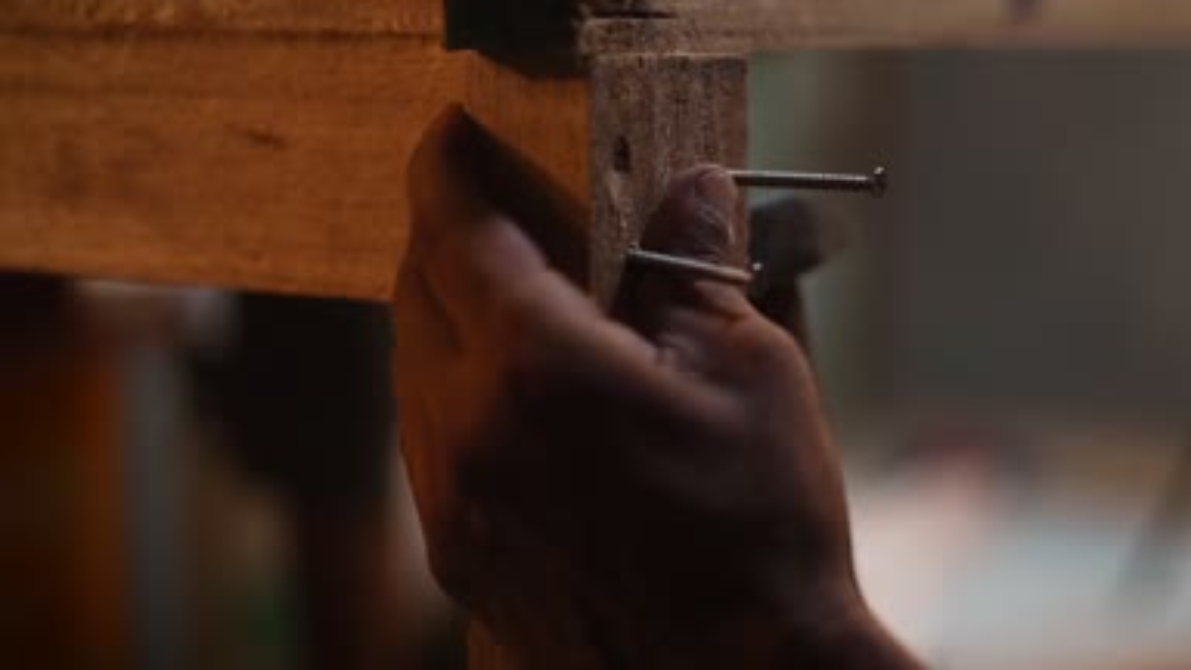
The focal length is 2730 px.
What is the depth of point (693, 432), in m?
0.670
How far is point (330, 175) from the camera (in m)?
0.782
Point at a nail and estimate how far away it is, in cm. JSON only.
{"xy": [817, 181], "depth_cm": 73.6}
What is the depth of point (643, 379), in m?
0.668
